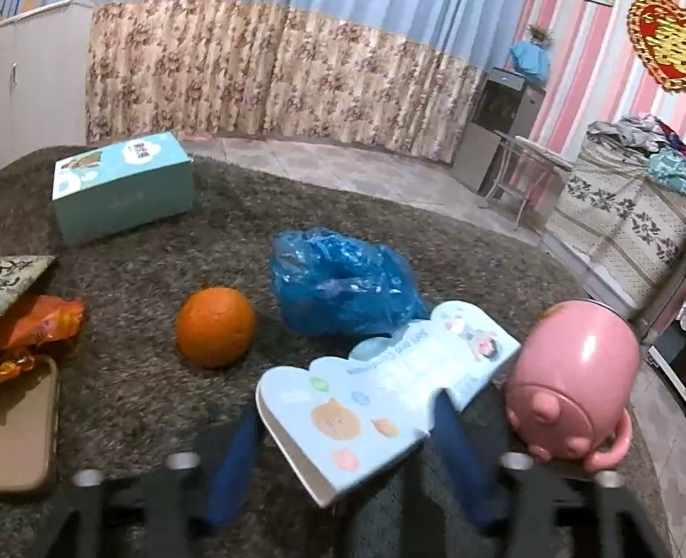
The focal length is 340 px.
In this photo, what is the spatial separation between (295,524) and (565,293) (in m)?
0.309

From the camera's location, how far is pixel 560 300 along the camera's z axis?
0.275 metres

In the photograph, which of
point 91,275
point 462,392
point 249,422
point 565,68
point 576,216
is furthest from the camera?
point 565,68

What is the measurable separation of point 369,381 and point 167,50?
2256 millimetres

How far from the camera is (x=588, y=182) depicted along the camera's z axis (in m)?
1.474

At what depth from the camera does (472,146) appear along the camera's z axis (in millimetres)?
2432

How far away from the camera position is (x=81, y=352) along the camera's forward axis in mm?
142

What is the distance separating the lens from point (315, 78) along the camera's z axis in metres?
2.016

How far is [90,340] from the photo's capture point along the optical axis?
0.490 feet

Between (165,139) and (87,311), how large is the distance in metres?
0.161

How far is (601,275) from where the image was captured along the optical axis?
1.429 metres

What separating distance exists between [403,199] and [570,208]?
97.6cm

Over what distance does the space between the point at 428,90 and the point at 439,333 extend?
2633 mm

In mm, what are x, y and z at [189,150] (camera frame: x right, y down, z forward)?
(-892, -765, 1762)

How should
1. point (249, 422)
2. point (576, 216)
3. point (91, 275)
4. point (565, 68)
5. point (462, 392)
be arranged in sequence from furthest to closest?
point (565, 68) > point (576, 216) > point (91, 275) > point (462, 392) > point (249, 422)

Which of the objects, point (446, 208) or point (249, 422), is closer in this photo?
point (249, 422)

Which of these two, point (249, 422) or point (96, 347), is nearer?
point (249, 422)

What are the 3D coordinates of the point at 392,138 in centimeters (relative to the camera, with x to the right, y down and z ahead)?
(38.0, -110.3, 250.9)

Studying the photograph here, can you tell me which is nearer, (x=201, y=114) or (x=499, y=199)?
(x=201, y=114)

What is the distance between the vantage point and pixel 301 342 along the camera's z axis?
188 millimetres

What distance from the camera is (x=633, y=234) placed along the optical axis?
125.2 cm

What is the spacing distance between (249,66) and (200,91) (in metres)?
0.345

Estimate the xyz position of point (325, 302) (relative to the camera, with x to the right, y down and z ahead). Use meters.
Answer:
(-0.008, 0.011, 0.156)
